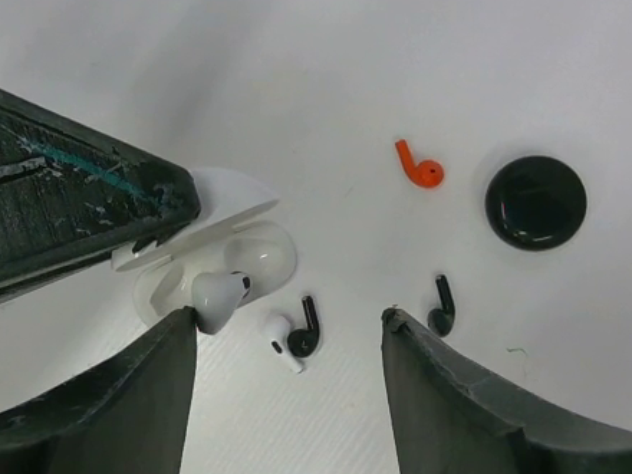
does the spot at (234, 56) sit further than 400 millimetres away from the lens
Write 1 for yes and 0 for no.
0

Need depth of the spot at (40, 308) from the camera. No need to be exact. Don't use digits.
Three hundred twenty millimetres

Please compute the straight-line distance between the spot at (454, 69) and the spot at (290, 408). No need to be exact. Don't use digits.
Two hundred six millimetres

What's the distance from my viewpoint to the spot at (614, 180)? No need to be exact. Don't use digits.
Three hundred millimetres

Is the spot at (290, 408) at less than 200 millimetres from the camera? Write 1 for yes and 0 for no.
0

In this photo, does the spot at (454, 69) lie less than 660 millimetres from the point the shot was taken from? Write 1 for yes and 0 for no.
1

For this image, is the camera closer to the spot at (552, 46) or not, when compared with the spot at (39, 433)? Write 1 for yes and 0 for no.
0

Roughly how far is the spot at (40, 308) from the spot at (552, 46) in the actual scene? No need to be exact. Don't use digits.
Three hundred twenty-three millimetres

